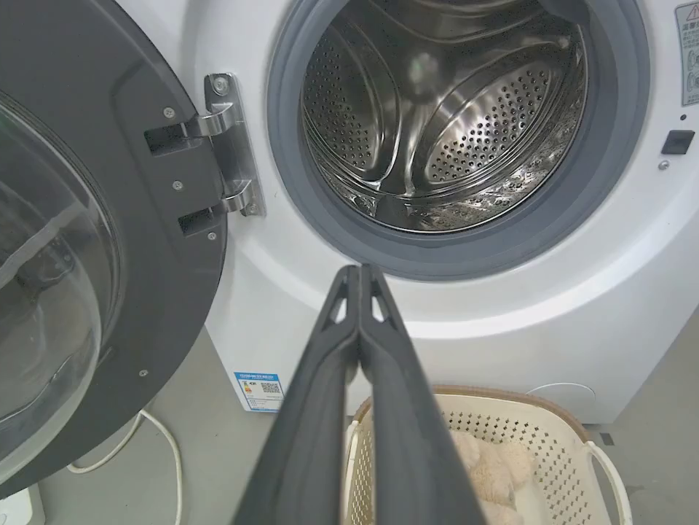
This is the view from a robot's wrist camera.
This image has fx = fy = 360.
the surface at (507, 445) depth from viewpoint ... 51.5 centimetres
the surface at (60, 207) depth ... 26.6 centimetres
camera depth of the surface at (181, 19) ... 30.2 centimetres
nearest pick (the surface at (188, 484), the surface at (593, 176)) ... The surface at (593, 176)
